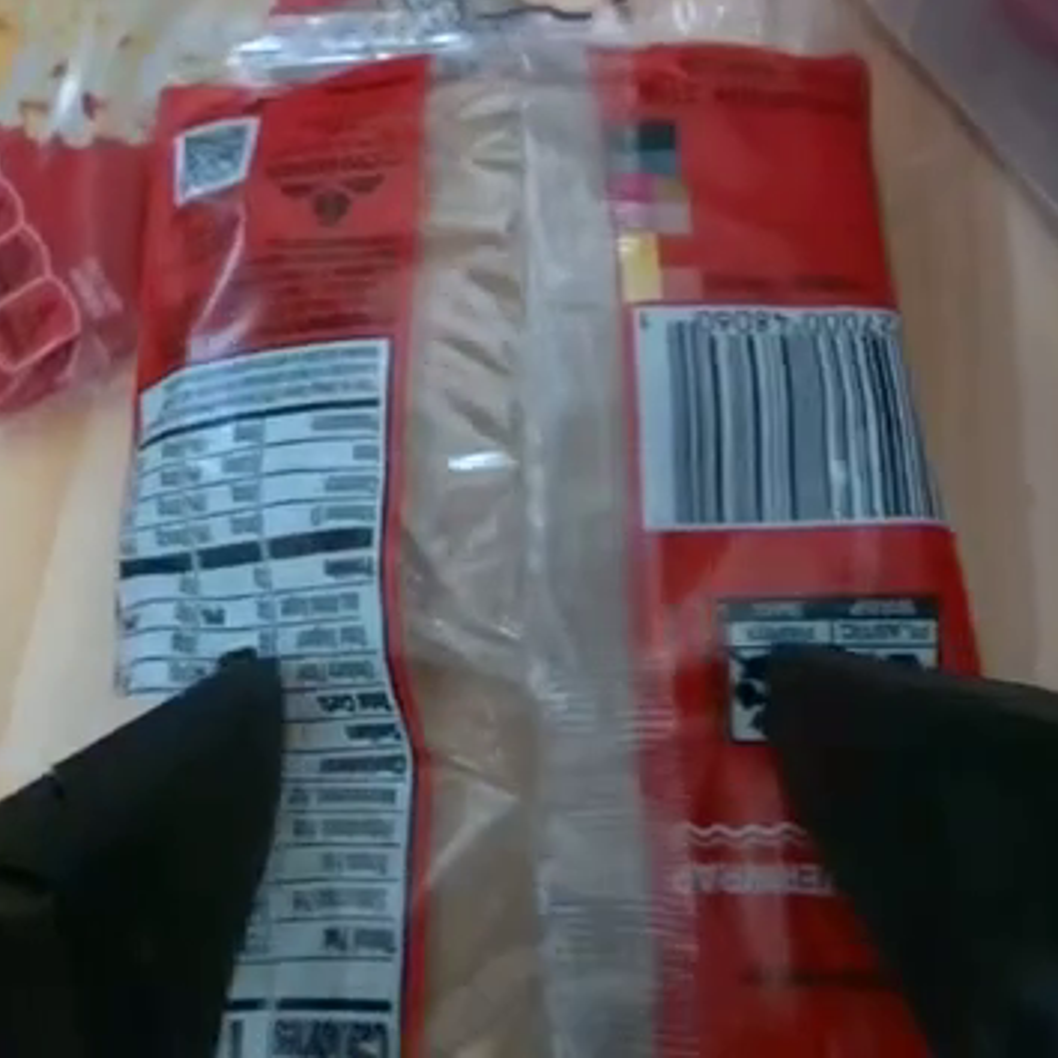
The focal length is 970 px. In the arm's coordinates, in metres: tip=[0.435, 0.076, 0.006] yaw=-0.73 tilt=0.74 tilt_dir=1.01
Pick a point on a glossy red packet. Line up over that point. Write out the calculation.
Glossy red packet: pixel (533, 458)
Going straight down, the gripper lands at: (522, 697)
Error right in the image: about 0.002 m
Error up in the image: about 0.026 m
Image right, in the arm's axes = (cos(yaw), sin(yaw)) = (cos(-0.73), sin(-0.73)) = (0.745, -0.667)
Image up, in the arm's axes = (-sin(yaw), cos(yaw)) = (0.667, 0.745)
Move = error right * image right + error up * image up = 0.002 * (0.745, -0.667) + 0.026 * (0.667, 0.745) = (0.019, 0.018) m
Target = tip + move = (0.435, 0.076) + (0.019, 0.018) = (0.454, 0.094) m
Length of the move = sqrt(0.019^2 + 0.018^2) = 0.026 m
Lined up to begin with (within 0.02 m)? 0.026 >= 0.02, so no
